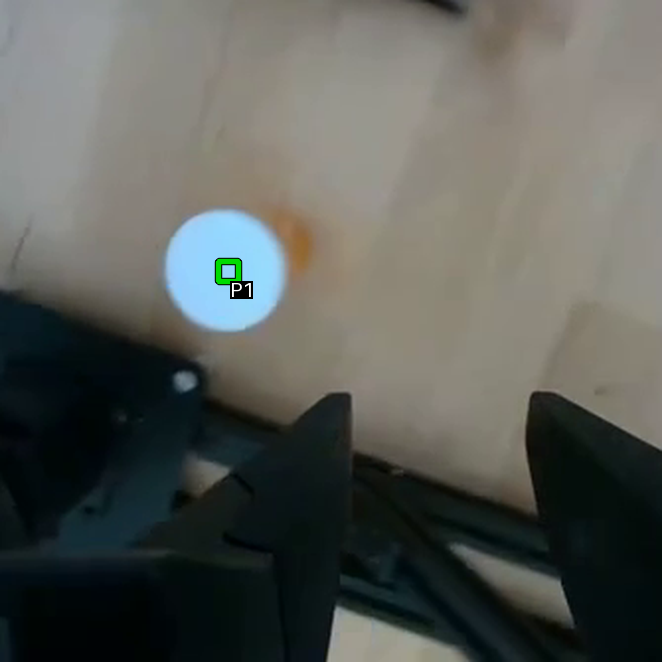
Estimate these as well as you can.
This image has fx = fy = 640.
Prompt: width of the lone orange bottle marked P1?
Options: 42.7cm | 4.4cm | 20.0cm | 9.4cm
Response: 4.4cm

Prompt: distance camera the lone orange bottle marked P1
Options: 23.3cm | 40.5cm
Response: 23.3cm

